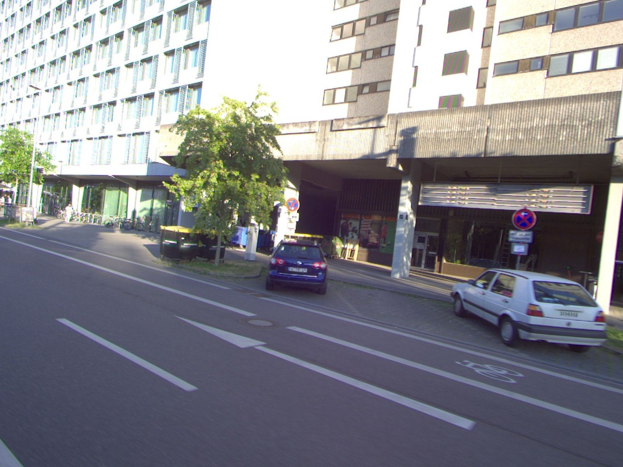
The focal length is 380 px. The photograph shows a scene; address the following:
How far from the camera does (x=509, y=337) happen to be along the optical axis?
7429mm

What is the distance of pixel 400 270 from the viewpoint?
16.8 metres

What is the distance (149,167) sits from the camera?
2911cm

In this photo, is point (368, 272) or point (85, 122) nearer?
point (368, 272)

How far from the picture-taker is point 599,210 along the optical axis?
55.6ft

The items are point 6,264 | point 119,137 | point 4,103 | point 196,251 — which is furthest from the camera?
point 4,103

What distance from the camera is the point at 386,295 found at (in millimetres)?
12311

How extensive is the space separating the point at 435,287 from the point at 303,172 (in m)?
10.5

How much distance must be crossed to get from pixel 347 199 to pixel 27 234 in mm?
18014

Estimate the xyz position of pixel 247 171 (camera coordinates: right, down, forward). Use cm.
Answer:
(-234, -222, 1436)

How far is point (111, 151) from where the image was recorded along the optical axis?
33558mm

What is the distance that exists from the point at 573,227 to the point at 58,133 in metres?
44.7

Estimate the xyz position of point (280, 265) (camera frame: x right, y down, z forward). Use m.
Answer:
(-0.83, 0.83, 10.40)

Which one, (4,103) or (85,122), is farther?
(4,103)

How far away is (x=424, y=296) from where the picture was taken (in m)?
12.3

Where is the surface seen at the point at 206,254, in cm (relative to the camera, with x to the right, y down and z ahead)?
(-412, 81, 1534)

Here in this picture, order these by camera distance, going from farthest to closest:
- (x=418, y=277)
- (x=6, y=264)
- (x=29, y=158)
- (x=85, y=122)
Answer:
(x=85, y=122) > (x=29, y=158) > (x=418, y=277) > (x=6, y=264)

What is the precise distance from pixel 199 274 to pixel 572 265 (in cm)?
1655

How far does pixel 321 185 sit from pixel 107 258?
13.1 meters

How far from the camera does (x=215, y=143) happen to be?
13954mm

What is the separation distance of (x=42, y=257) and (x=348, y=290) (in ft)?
31.4

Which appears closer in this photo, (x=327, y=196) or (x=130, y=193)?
(x=327, y=196)

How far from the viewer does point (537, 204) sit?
13.9m
